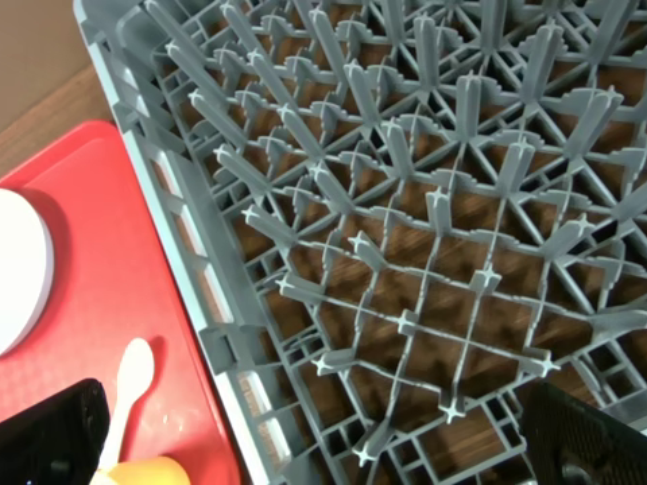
Input: Which is closer to the camera if you compare the point at (162,298) and the point at (620,84)?
[1] the point at (162,298)
[2] the point at (620,84)
Output: 2
Input: Which is closer to the camera if you compare the point at (597,104) and the point at (539,422)?
[1] the point at (597,104)
[2] the point at (539,422)
Output: 2
Input: Compute the depth of the point at (170,400) in camera coordinates.
[1] 245 mm
[2] 369 mm
Output: 2
Input: Say whether the point at (504,97) is located less than 800 mm from the camera that shot this.
[1] Yes
[2] No
Output: 1
Input: What's the 3D distance the point at (162,298) to the point at (597,104)?
[1] 181 mm
[2] 356 mm
[3] 92 mm
Output: 2
Input: how far away is the point at (107,465) from the camera in this shot
[1] 370 mm
[2] 199 mm
Output: 1
